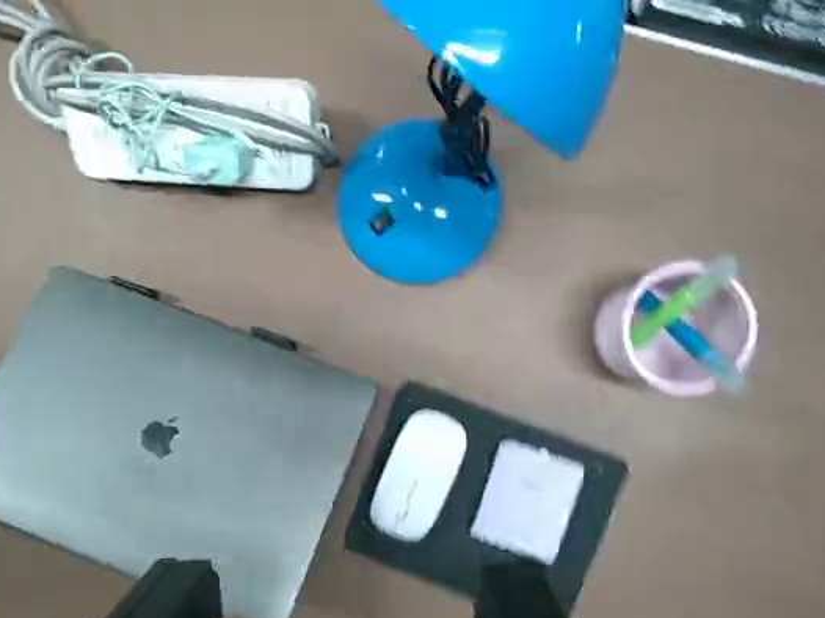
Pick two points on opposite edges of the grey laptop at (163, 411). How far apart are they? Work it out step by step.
Real size ≈ 21.0 cm
Endpoints: (104, 562), (201, 317)
Apparent size = √((201 − 104)² + (562 − 317)²) = 264 px
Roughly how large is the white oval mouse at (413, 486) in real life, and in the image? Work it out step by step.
Real size ≈ 10.8 cm
Endpoints: (393, 535), (444, 415)
Apparent size = √((444 − 393)² + (535 − 415)²) = 130 px
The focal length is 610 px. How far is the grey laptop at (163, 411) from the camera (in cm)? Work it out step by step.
Depth = focal length × real size ÷ apparent size = 610 × 21.0 ÷ 264 = 48.5 cm
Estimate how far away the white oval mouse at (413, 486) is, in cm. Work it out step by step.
Depth = focal length × real size ÷ apparent size = 610 × 10.8 ÷ 130 = 50.7 cm
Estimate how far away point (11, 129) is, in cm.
55.6
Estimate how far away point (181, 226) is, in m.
0.540
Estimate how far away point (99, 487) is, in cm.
48.3
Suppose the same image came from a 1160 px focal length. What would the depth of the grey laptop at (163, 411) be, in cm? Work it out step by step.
Depth = focal length × real size ÷ apparent size = 1160 × 21.0 ÷ 264 = 92.3 cm
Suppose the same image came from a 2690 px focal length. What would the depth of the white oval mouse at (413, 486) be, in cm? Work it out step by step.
Depth = focal length × real size ÷ apparent size = 2690 × 10.8 ÷ 130 = 223.5 cm
